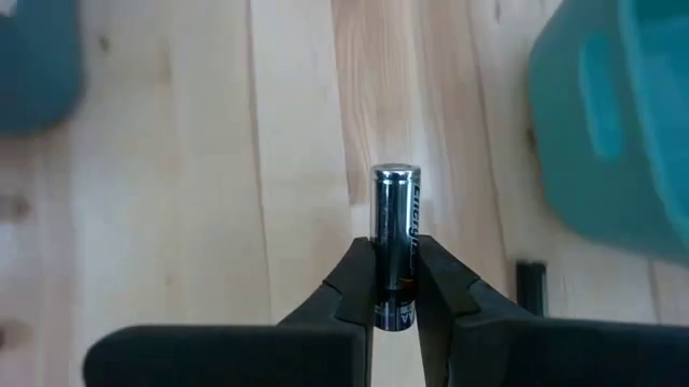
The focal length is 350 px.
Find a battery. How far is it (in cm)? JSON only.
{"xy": [394, 242], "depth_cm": 9.0}
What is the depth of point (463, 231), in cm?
18.1
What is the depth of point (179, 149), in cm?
17.9
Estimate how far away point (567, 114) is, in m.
0.140
